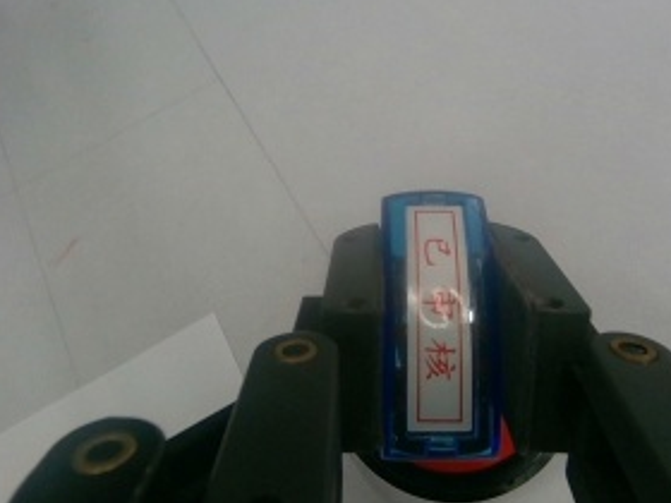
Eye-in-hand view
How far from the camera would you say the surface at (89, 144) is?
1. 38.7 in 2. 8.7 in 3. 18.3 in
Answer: 2. 8.7 in
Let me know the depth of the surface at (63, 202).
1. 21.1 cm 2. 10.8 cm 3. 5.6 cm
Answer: 1. 21.1 cm
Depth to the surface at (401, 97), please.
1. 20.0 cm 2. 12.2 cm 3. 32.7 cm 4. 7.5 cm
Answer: 1. 20.0 cm
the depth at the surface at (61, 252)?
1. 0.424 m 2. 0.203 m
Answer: 2. 0.203 m
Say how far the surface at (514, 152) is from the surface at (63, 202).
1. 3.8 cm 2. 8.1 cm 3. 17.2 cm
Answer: 3. 17.2 cm
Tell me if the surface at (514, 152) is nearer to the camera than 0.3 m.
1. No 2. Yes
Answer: 2. Yes
